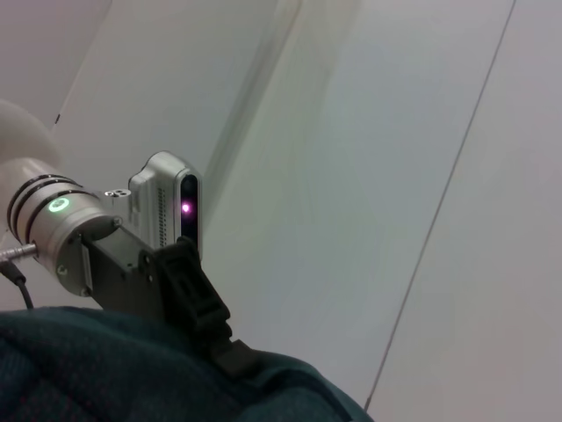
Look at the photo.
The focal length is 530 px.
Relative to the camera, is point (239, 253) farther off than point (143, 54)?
nope

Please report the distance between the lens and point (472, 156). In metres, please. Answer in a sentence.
Point (472, 156) is at a depth of 0.63 m.

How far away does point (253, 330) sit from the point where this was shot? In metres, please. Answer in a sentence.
The camera depth at point (253, 330) is 0.89 m.

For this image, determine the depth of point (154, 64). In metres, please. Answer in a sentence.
The camera depth at point (154, 64) is 1.37 m.

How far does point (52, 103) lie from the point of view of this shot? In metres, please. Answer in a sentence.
Point (52, 103) appears at a camera distance of 1.33 m.

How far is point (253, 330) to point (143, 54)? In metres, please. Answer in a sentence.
distance from point (253, 330) to point (143, 54) is roughly 0.83 m

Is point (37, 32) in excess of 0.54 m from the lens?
yep

